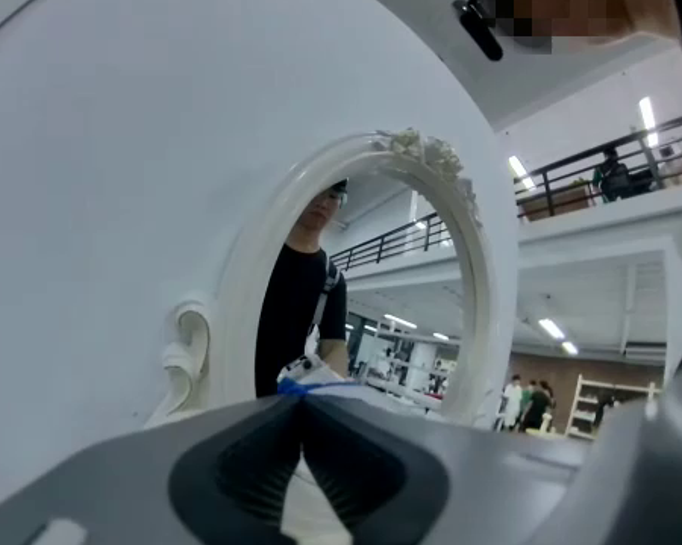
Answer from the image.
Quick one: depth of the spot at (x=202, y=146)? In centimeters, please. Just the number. 23.9
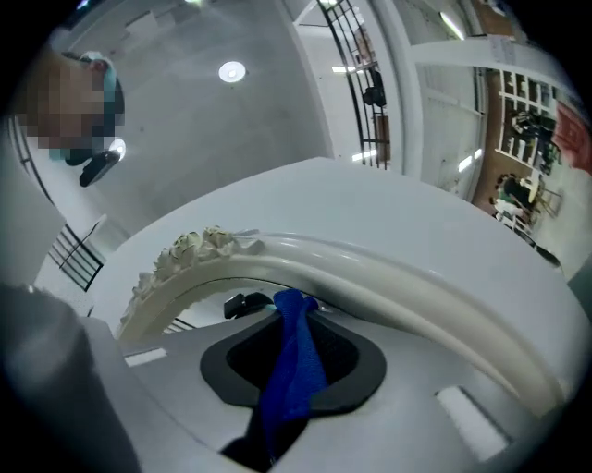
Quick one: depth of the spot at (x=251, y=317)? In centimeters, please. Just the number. 8.7
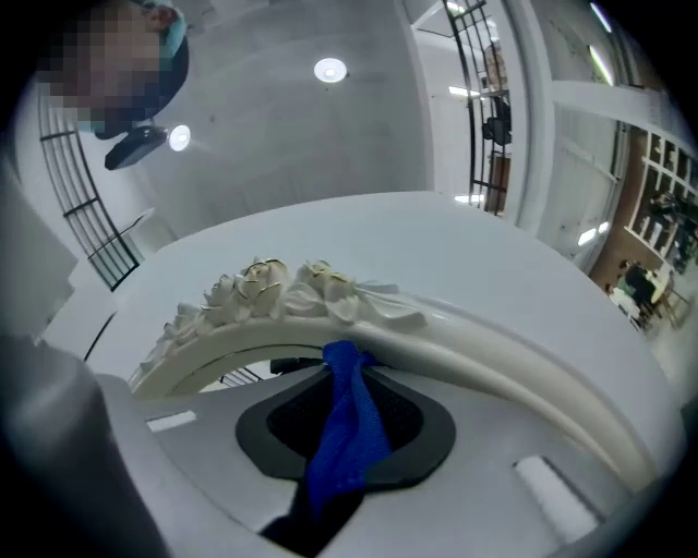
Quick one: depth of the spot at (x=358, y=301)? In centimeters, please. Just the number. 12.0
